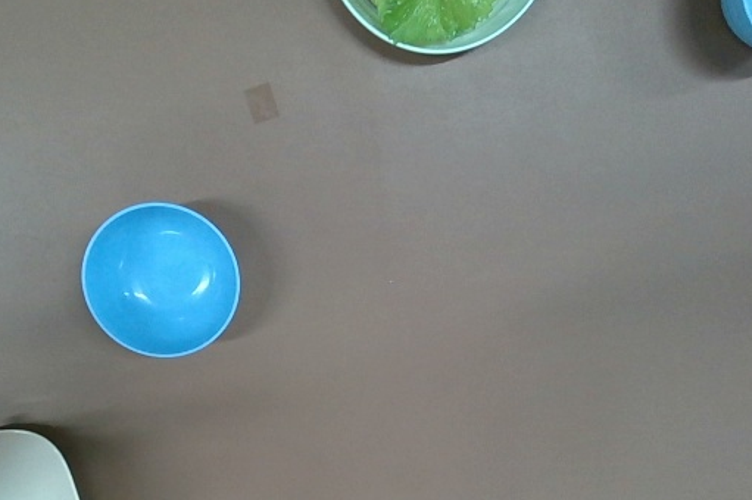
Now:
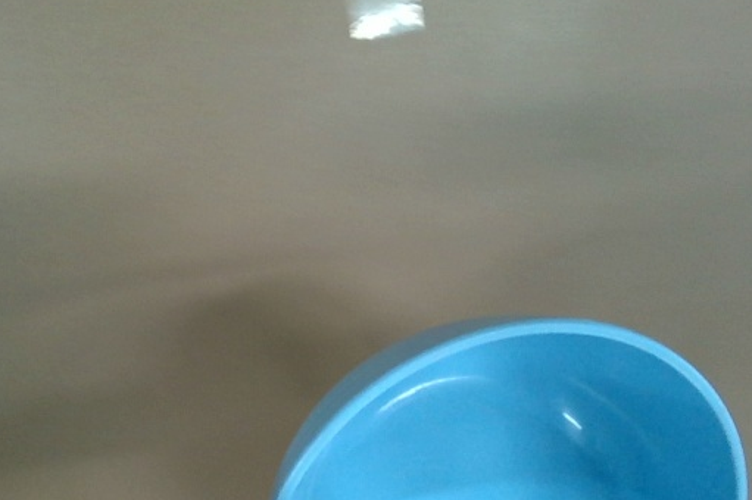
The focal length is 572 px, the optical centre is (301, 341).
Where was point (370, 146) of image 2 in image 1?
[267, 170]
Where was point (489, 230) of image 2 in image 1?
[336, 205]
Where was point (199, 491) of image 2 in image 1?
[204, 357]
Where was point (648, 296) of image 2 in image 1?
[438, 233]
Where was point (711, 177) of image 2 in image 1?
[457, 165]
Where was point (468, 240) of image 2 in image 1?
[326, 211]
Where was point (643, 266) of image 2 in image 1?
[431, 217]
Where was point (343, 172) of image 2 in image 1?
[256, 184]
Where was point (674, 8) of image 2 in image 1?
[409, 87]
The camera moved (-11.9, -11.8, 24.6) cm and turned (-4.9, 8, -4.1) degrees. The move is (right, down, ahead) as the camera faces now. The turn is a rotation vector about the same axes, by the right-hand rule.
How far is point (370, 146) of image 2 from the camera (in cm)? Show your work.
Same point in image 1: (267, 170)
Lens distortion: small
Corrected for the turn = (267, 170) rotated by (4.9, -8, 4.1) degrees = (198, 107)
Parallax in x = 198 − 370 = -172 px
Pixels from centre = 198 − 301 = -103 px
Depth = (focal length × move right − pixels from centre × move ahead) ÷ parallax = (572 × (-11.9) − (-103) × 24.6) ÷ (-172) = (-6806.8 − (-2533.8)) ÷ (-172) = -4273 ÷ (-172) = 24.8 cm
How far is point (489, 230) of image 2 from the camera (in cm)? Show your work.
Same point in image 1: (336, 205)
Lens distortion: small
Corrected for the turn = (336, 205) rotated by (4.9, -8, 4.1) degrees = (268, 152)
Parallax in x = 268 − 489 = -221 px
Pixels from centre = 268 − 301 = -33 px
Depth = (focal length × move right − pixels from centre × move ahead) ÷ parallax = (572 × (-11.9) − (-33) × 24.6) ÷ (-221) = (-6806.8 − (-811.8)) ÷ (-221) = -5995 ÷ (-221) = 27.1 cm
